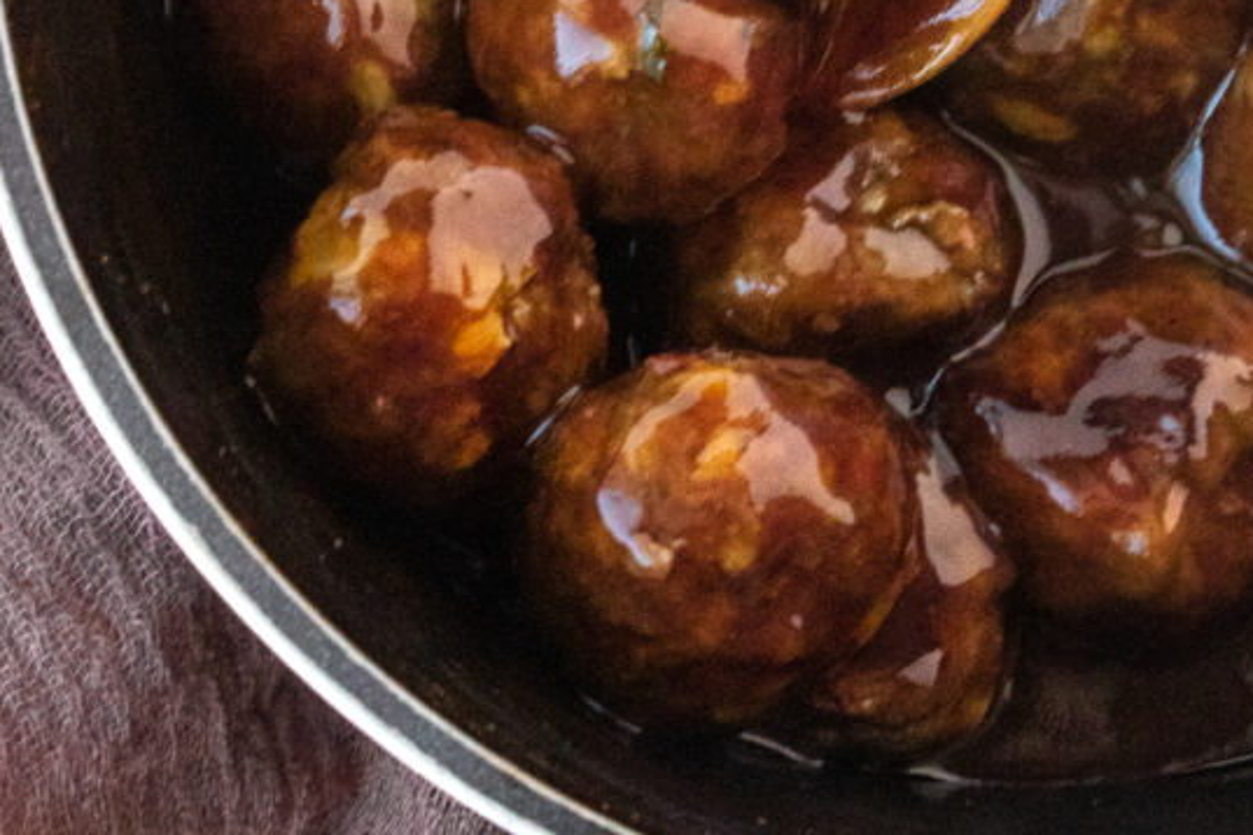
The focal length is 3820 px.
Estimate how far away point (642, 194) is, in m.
0.375
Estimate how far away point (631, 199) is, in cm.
37.6
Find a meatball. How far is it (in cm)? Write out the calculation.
Position in the image: (430, 302)
Opposite edges: (367, 479), (491, 127)
Size in the image = sqrt((491 - 367)^2 + (479 - 127)^2) = 373 px
Physical size ≈ 3.5 cm
Depth = focal length * physical size / size in the image = 3820 * 3.5 / 373 = 35.8 cm
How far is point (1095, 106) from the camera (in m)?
0.395
